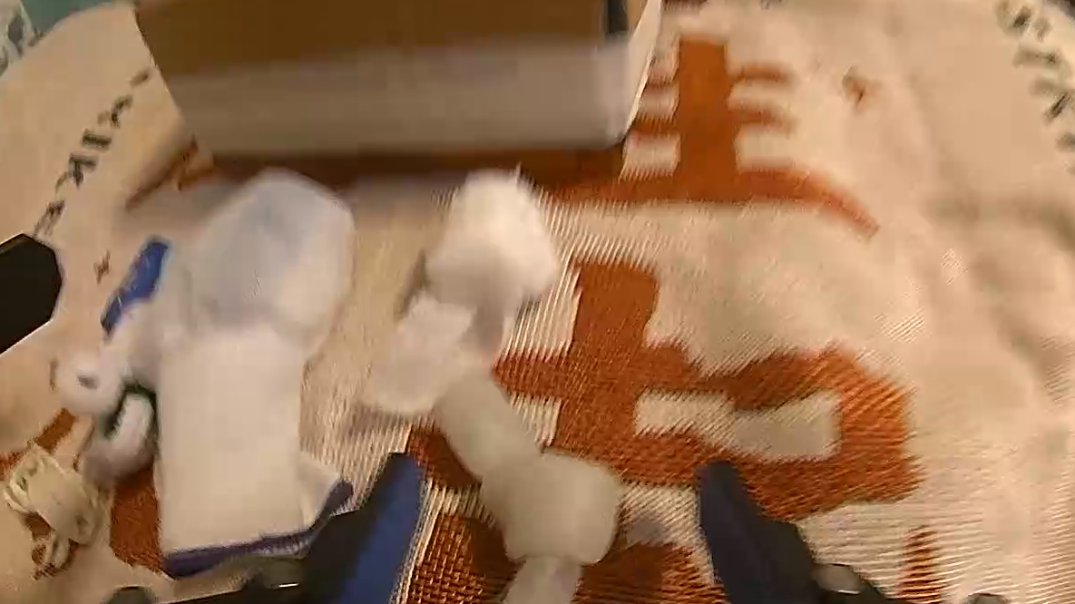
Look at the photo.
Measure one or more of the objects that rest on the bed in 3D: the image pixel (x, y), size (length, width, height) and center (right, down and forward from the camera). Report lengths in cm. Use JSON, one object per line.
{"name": "white cable bundle", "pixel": [494, 255], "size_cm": [7.9, 4.0, 3.1], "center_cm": [-1.7, -0.1, 16.7]}
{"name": "white translucent plastic object", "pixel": [494, 253], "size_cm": [4.5, 3.7, 3.1], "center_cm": [-0.9, -1.4, 17.5]}
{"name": "white translucent plastic object", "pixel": [432, 347], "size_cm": [3.9, 2.3, 1.7], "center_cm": [-3.4, 1.8, 16.3]}

